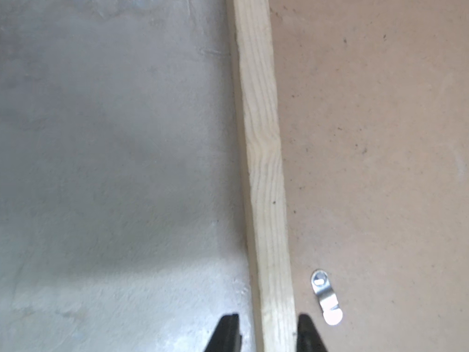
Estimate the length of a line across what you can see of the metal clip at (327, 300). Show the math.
Real size ≈ 2.8 cm
Endpoints: (316, 270), (336, 324)
Apparent size = √((336 − 316)² + (324 − 270)²) = 58 px
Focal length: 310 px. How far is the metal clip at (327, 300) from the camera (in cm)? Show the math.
Depth = focal length × real size ÷ apparent size = 310 × 2.8 ÷ 58 = 15.0 cm
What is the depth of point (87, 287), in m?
0.129
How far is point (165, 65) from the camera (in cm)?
13.4
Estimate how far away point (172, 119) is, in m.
0.134
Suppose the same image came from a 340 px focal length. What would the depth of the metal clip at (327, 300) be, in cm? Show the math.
Depth = focal length × real size ÷ apparent size = 340 × 2.8 ÷ 58 = 16.4 cm
